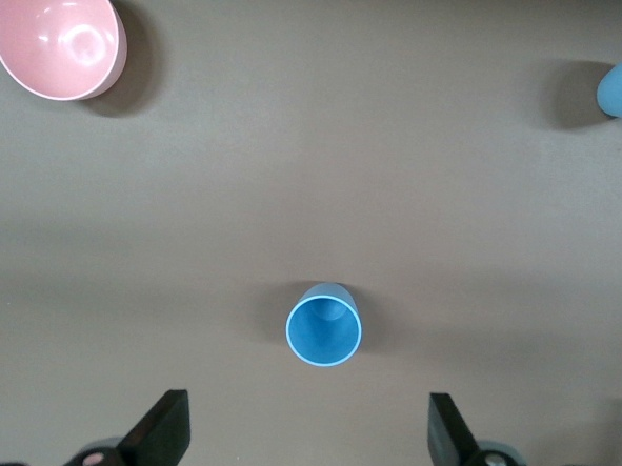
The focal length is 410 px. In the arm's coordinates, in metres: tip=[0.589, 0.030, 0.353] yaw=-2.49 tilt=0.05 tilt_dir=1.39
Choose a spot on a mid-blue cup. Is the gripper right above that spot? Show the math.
Mid-blue cup: pixel (323, 328)
Going straight down, the gripper lands at: (338, 259)
Offset right in the image ~ -0.019 m
Offset up in the image ~ -0.085 m
Image right, in the arm's axes = (cos(yaw), sin(yaw)) = (cos(-2.49), sin(-2.49)) = (-0.795, -0.606)
Image up, in the arm's axes = (-sin(yaw), cos(yaw)) = (0.606, -0.795)
Move = offset right * image right + offset up * image up = -0.019 * (-0.795, -0.606) + (-0.085) * (0.606, -0.795) = (-0.036, 0.079) m
New position = tip + move = (0.589, 0.030) + (-0.036, 0.079) = (0.553, 0.109) m
Distance to move = sqrt((-0.036)**2 + 0.079**2) = 0.087 m
Lined up (within 0.02 m)? 0.087 >= 0.02, so no
